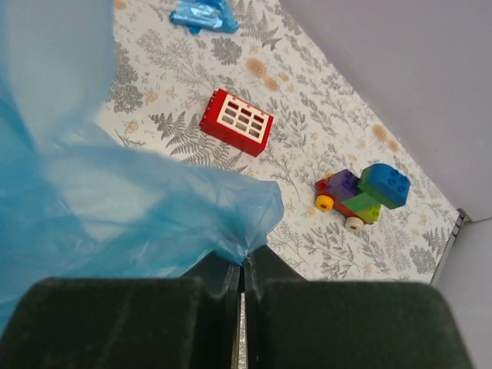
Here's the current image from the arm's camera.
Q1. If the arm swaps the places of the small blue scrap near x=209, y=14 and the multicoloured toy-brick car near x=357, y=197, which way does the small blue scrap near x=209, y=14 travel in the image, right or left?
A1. right

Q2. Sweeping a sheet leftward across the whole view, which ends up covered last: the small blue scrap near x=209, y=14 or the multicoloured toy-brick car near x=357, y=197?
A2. the small blue scrap

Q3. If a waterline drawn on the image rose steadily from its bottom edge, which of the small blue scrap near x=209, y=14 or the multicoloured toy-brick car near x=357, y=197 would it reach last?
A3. the small blue scrap

